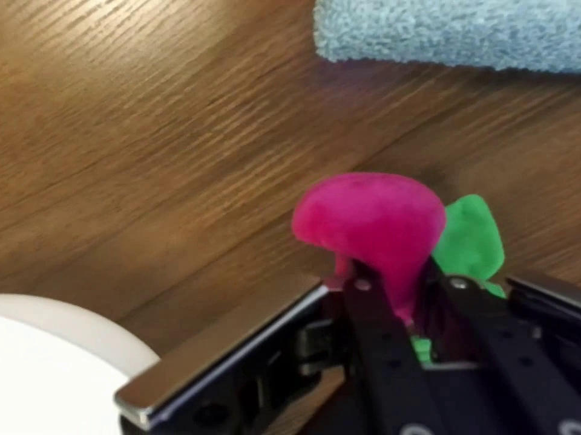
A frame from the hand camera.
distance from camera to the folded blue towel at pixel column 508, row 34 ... 13.9 cm
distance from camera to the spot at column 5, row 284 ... 22.1 cm
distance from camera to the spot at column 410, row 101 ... 17.6 cm
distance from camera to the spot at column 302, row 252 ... 20.4 cm
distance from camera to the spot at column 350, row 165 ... 18.7 cm
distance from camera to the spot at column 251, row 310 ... 11.4 cm
